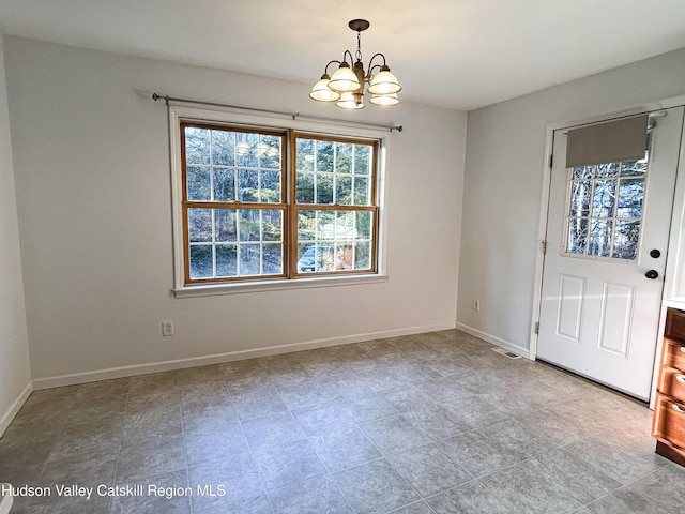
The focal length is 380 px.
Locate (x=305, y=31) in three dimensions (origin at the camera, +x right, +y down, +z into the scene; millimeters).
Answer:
(-232, -1415, 2398)

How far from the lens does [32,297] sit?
2.72m

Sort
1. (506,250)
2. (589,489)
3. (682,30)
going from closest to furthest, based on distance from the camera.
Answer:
(589,489) < (682,30) < (506,250)

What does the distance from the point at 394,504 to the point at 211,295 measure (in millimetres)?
2178

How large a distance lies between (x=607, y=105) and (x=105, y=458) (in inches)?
160

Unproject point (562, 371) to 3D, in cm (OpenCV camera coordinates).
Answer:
(190, 98, 330)

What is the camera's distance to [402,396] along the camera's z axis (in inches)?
110

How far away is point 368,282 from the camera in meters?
3.93

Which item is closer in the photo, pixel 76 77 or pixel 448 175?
pixel 76 77

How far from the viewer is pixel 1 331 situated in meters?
2.31

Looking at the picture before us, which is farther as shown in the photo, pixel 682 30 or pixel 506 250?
pixel 506 250

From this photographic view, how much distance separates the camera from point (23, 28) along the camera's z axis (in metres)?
2.40

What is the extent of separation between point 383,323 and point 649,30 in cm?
307

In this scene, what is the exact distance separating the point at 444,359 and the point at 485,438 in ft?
4.08

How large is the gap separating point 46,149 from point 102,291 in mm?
1069

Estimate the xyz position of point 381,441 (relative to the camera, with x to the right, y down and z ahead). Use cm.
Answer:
(23, 109, 225)

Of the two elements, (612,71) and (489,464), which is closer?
(489,464)

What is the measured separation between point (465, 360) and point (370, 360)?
868 mm

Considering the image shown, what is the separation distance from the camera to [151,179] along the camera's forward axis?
117 inches

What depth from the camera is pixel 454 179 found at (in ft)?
13.9

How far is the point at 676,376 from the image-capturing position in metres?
2.11

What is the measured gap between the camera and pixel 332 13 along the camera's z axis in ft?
7.07

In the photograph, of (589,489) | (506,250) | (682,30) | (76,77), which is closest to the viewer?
(589,489)
